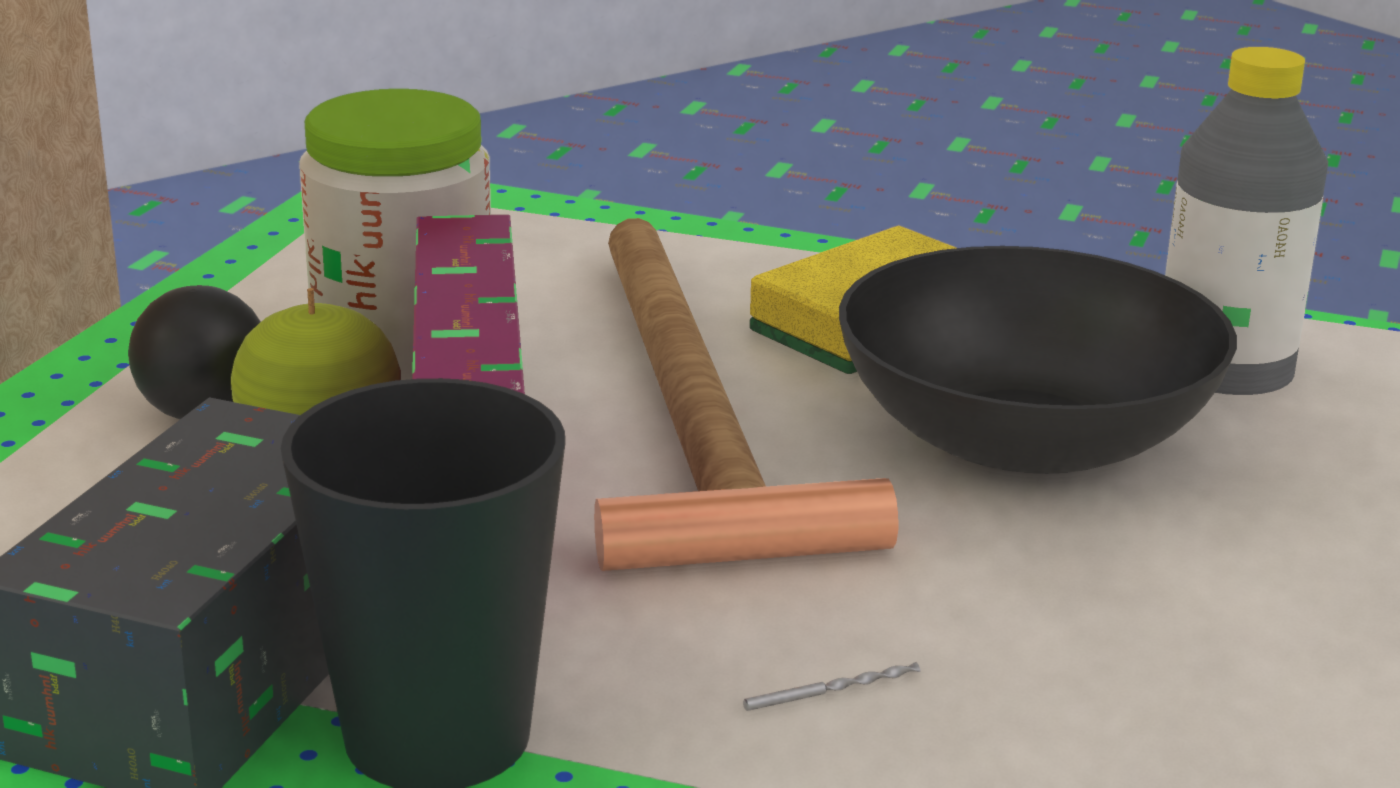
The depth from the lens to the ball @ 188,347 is 84 centimeters.
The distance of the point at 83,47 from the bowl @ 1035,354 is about 60 centimeters.
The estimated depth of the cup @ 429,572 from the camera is 61 centimeters.
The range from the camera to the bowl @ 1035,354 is 92 centimeters.
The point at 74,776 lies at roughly 65 centimeters from the camera.
